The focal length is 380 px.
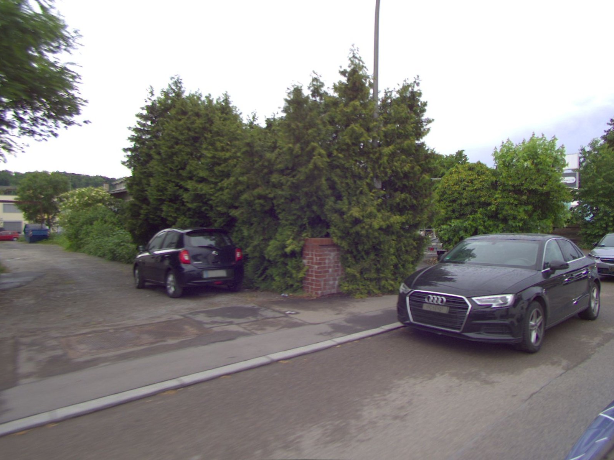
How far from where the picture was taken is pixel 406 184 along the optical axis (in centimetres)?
869

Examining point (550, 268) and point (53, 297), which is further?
point (53, 297)

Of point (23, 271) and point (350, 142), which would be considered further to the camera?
point (23, 271)

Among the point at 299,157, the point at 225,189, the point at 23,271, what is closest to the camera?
the point at 299,157

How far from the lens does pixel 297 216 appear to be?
27.6ft

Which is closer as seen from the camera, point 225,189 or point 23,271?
point 225,189

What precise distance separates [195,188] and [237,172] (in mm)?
3047

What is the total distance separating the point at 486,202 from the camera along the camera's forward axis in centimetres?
1468

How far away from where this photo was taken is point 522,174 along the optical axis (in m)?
13.9

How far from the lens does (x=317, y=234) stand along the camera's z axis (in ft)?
27.1

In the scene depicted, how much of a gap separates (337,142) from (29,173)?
74.7 meters

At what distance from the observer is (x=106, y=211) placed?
96.9ft

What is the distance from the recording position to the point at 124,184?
14.2 metres

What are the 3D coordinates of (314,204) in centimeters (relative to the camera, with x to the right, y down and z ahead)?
(14, -49, 777)

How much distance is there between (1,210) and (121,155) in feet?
255

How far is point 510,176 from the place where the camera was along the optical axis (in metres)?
14.1

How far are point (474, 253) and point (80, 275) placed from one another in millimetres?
13227

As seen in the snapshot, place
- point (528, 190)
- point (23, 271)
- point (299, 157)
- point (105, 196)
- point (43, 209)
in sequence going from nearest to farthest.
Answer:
point (299, 157), point (528, 190), point (23, 271), point (105, 196), point (43, 209)

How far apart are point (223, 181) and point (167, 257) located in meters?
2.90

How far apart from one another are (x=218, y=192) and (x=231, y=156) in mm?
1040

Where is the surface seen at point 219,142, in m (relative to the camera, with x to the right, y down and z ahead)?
(-2.64, -2.54, 11.45)

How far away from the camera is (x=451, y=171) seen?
50.6 ft

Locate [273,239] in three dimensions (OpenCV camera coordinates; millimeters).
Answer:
(-786, 227, 9069)
